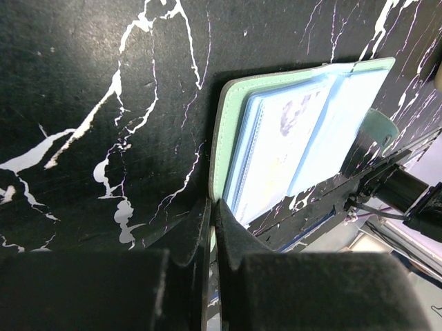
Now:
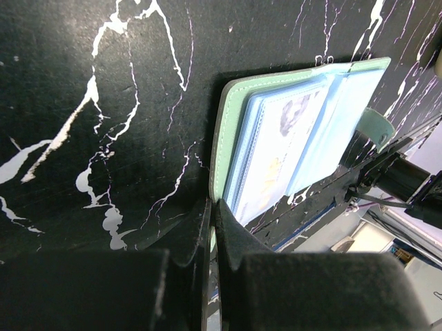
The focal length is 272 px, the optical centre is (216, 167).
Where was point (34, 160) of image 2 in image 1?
[58, 147]
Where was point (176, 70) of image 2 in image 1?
[193, 69]
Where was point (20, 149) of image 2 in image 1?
[46, 136]
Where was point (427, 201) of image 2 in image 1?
[424, 214]
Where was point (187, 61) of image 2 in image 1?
[204, 61]
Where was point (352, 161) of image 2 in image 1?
[352, 169]
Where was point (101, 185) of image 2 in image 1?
[117, 177]
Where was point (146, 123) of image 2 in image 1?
[162, 118]
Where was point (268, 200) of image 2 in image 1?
[268, 201]
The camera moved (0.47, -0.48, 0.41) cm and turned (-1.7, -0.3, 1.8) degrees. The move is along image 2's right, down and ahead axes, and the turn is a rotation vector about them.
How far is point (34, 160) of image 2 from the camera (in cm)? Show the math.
In image 1: (58, 147)
Lens distortion: small
Corrected for the turn = (58, 147) rotated by (1.7, 0.3, -1.8) degrees = (59, 144)
Parallax in x = 59 - 34 = 25 px
Pixels from centre = 59 - 216 = -157 px
Depth = (focal length * move right - pixels from centre * move ahead) / parallax = (272 * 0.47 - (-157) * 0.41) / 25 = (127.84 - (-64.37)) / 25 = 192.21 / 25 = 7.7 cm
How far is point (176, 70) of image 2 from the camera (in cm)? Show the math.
In image 1: (193, 69)
Lens distortion: small
Corrected for the turn = (193, 69) rotated by (1.7, 0.3, -1.8) degrees = (191, 61)
Parallax in x = 191 - 176 = 15 px
Pixels from centre = 191 - 216 = -25 px
Depth = (focal length * move right - pixels from centre * move ahead) / parallax = (272 * 0.47 - (-25) * 0.41) / 15 = (127.84 - (-10.25)) / 15 = 138.09 / 15 = 9.2 cm
